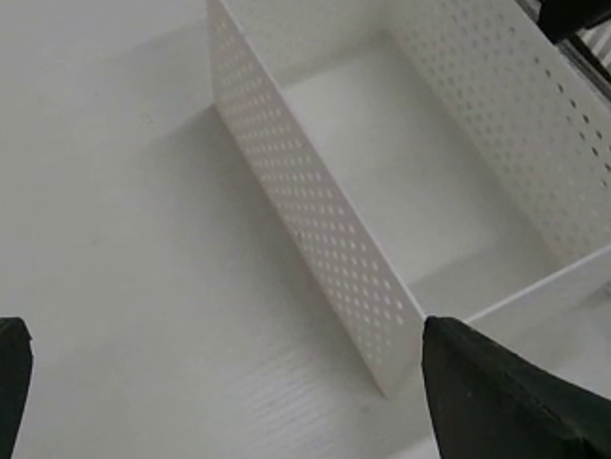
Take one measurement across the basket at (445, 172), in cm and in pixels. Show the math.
Real size ≈ 14.7 cm
Edge pixels: (275, 205), (550, 43)
Size in the image = √((550 − 275)² + (205 − 43)²) = 319 px
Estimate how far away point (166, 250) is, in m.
0.39
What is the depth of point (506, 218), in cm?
39.1
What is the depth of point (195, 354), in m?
0.36
